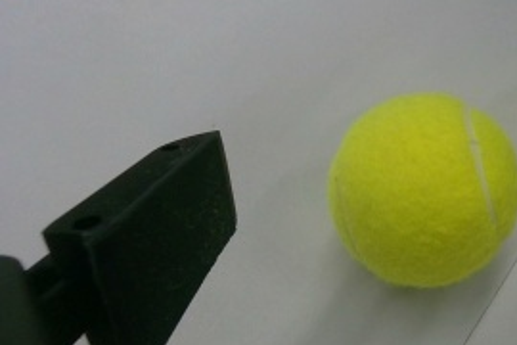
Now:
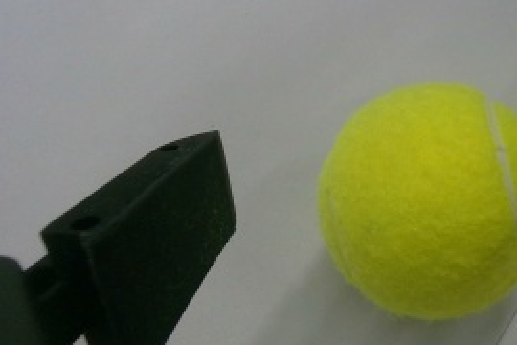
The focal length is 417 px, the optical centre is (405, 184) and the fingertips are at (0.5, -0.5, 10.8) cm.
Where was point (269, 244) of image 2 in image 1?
[286, 233]
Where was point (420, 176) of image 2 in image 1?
[409, 163]
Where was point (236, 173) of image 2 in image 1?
[257, 174]
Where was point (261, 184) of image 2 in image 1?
[278, 183]
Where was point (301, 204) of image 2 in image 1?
[313, 199]
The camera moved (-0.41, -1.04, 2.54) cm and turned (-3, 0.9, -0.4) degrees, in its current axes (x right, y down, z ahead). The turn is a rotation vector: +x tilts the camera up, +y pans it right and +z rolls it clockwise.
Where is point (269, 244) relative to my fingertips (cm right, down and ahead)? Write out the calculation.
Same point in image 1: (286, 233)
Lens distortion: small
Corrected for the turn = (286, 233) rotated by (3, -0.9, 0.4) degrees = (279, 210)
Shift in y = 210 - 244 = -34 px
Pixels from centre = 210 - 184 = 26 px
Depth = (focal length · move down - pixels from centre · move ahead) / shift = (417 · (-1.04) - 26 · 2.54) / (-34) = (-433.68 - 66.04) / (-34) = -499.72 / (-34) = 14.7 cm
Right of the camera = (x - centre x) · depth / focal length = (269 - 405) · 14.7 / 417 = -4.8 cm
Down from the camera = (y - centre y) · depth / focal length = (244 - 184) · 14.7 / 417 = 2.1 cm
Offset = (right, down, depth) - fingertips = (-4.8, 2.1, 14.7) - (0.5, -0.5, 10.8) = (-5.3, 2.6, 3.9) cm
Between the fingers? no
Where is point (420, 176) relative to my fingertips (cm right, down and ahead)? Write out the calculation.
Same point in image 1: (409, 163)
Lens distortion: small
Corrected for the turn = (409, 163) rotated by (3, -0.9, 0.4) degrees = (403, 141)
Shift in y = 141 - 176 = -35 px
Pixels from centre = 141 - 184 = -43 px
Depth = (focal length · move down - pixels from centre · move ahead) / shift = (417 · (-1.04) - (-43) · 2.54) / (-35) = (-433.68 - (-109.22)) / (-35) = -324.46 / (-35) = 9.3 cm
Right of the camera = (x - centre x) · depth / focal length = (420 - 405) · 9.3 / 417 = 0.3 cm
Down from the camera = (y - centre y) · depth / focal length = (176 - 184) · 9.3 / 417 = -0.2 cm
Offset = (right, down, depth) - fingertips = (0.3, -0.2, 9.3) - (0.5, -0.5, 10.8) = (-0.2, 0.3, -1.5) cm
Between the fingers? yes
